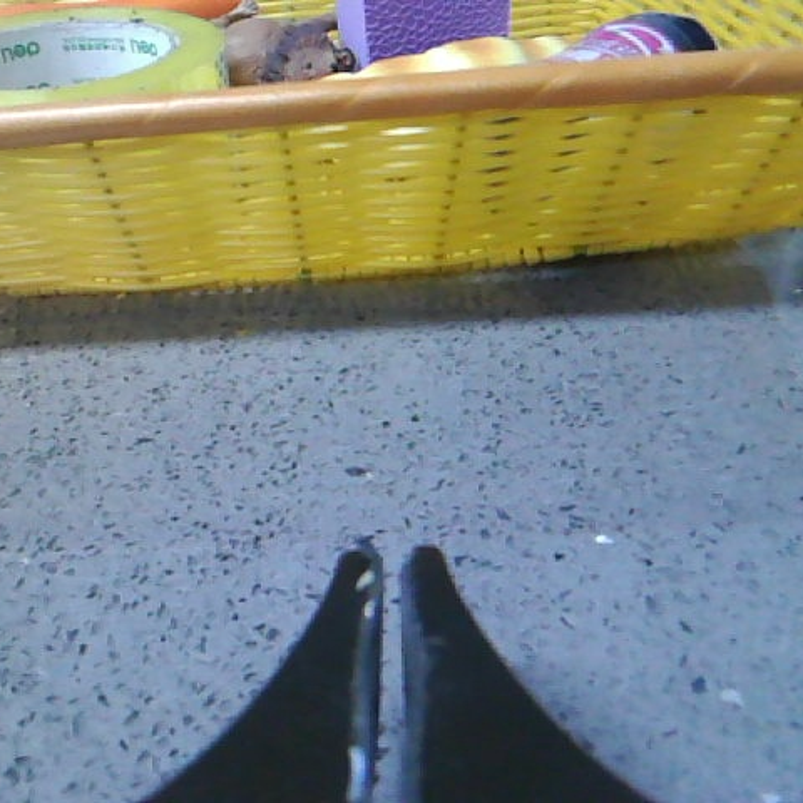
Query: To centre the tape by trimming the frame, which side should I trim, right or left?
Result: right
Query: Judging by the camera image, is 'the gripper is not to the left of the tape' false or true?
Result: true
